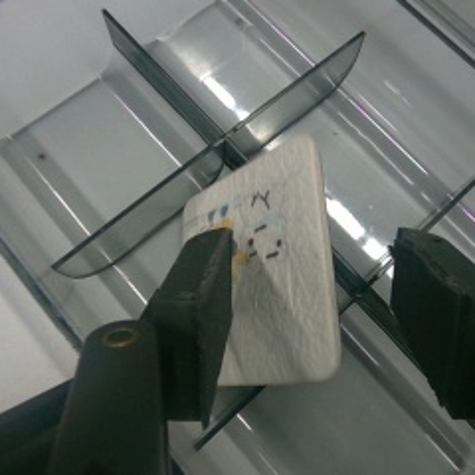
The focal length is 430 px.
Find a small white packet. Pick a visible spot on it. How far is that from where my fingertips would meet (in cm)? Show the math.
Where the fingertips would meet: pixel (310, 261), depth ≈ 11.2 cm
Small white packet: pixel (274, 268), depth ≈ 10.3 cm
Ahead = object depth - fingertip depth = 10.3 - 11.2 = -0.9 cm
Right of the fingertips ≈ -0.9 cm
Down from the fingertips ≈ 0.1 cm
Distance = √(ahead² + right² + down²) = √((-0.9)² + (-0.9)² + 0.1²) = 1.3 cm
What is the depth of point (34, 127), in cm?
15.1
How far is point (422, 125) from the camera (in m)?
0.159
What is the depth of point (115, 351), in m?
0.063
